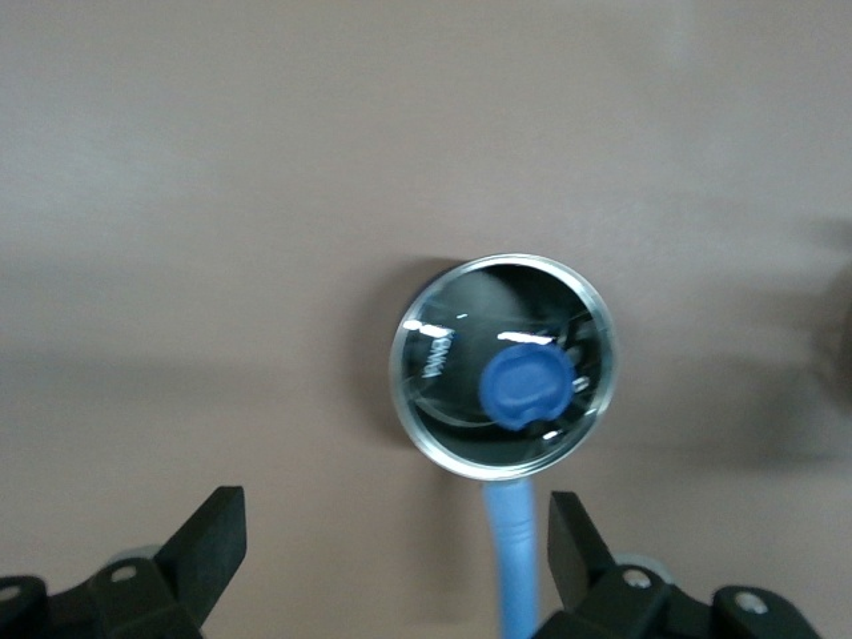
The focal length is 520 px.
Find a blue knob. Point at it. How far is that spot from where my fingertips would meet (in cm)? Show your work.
Where the fingertips would meet: pixel (397, 520), depth ≈ 16.4 cm
Blue knob: pixel (523, 389), depth ≈ 33.5 cm
Forward = object depth - fingertip depth = 33.5 - 16.4 = 17.1 cm
Right of the fingertips ≈ 7.1 cm
Down from the fingertips ≈ -2.1 cm
Distance = √(forward² + right² + down²) = √(17.1² + 7.1² + (-2.1)²) = 18.6 cm
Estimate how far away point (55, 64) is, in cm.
38.6
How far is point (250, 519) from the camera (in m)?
0.455
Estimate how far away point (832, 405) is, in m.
0.536
